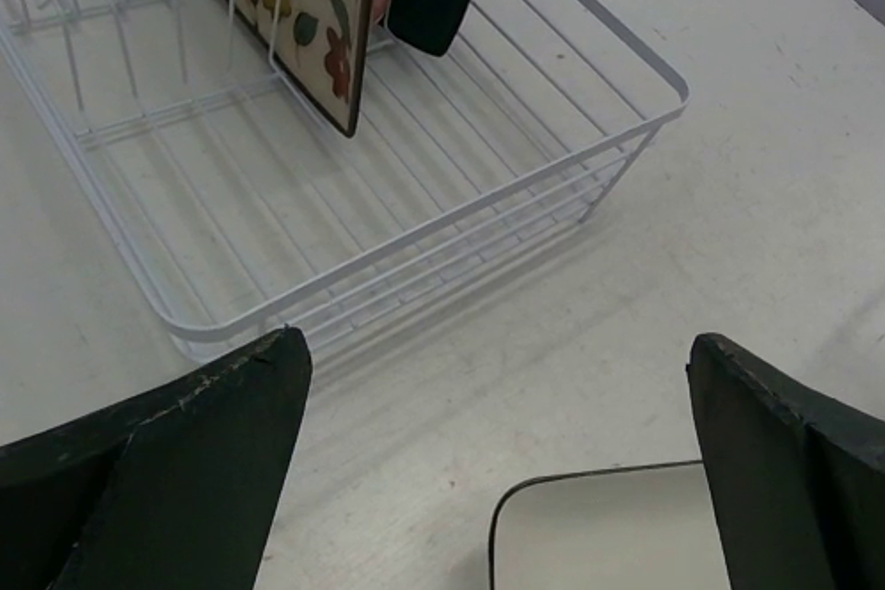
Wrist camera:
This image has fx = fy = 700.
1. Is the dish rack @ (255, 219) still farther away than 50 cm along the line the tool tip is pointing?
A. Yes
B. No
B.
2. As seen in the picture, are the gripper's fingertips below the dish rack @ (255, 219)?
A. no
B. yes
B.
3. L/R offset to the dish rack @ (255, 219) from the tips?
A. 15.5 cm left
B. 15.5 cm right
A.
